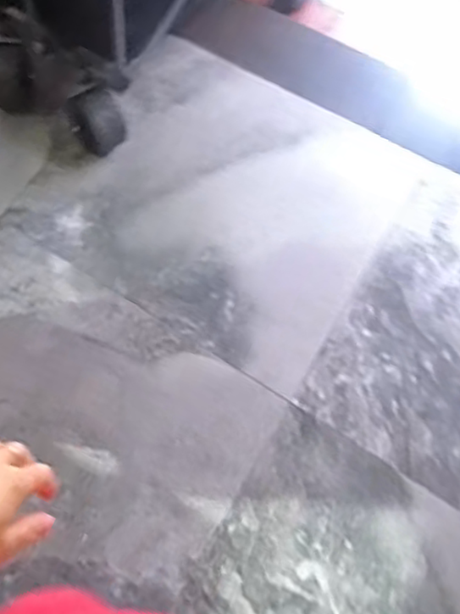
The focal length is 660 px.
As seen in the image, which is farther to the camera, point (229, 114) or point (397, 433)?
point (229, 114)

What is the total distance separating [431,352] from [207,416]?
496 millimetres

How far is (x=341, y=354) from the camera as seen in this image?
4.745ft

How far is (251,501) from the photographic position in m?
1.326

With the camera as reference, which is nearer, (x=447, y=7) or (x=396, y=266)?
(x=396, y=266)

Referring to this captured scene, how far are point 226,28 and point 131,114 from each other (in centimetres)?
33.3

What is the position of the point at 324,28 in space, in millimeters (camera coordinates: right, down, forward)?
(287, -838, 1936)

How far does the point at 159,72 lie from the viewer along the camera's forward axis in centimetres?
163.6

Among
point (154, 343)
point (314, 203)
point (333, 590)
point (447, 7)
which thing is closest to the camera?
point (333, 590)

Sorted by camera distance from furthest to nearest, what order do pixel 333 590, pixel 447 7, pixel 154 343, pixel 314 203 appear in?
pixel 447 7 → pixel 314 203 → pixel 154 343 → pixel 333 590

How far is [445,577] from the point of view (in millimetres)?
1309

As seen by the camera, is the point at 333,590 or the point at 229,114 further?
the point at 229,114

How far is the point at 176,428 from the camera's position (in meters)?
1.361

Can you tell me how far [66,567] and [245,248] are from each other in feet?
2.448

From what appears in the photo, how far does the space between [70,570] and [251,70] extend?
1226 mm

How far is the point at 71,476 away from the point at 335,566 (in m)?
0.516

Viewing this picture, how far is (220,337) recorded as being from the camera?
1.443 metres

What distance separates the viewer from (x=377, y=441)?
4.554 ft

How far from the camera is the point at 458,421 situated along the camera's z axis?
55.49 inches

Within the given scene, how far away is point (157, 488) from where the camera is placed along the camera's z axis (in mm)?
1316

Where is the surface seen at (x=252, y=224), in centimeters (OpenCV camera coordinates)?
(5.2, -19.7, 155.9)

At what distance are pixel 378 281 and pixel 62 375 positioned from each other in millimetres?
719

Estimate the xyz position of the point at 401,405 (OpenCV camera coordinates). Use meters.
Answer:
(0.344, 0.195, 1.419)
